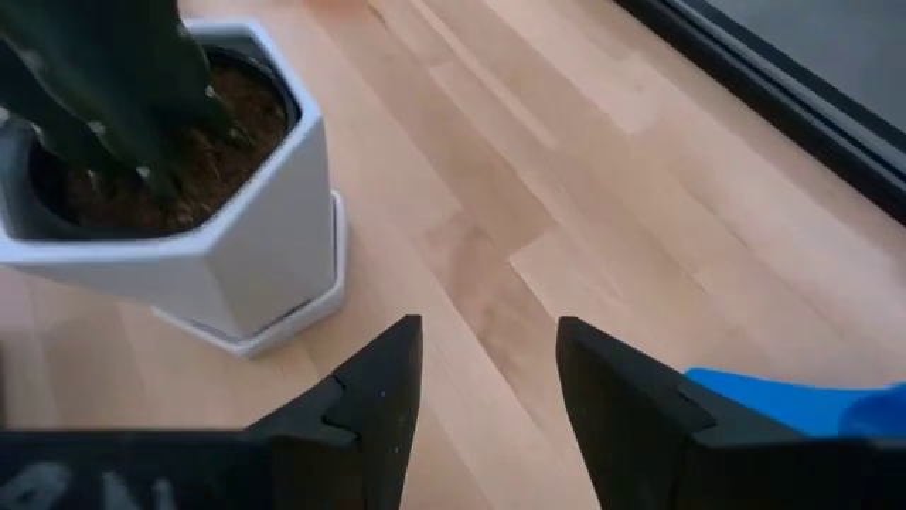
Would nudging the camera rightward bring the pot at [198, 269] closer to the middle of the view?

no

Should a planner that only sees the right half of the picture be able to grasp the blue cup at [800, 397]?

yes

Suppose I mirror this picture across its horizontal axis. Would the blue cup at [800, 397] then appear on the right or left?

right

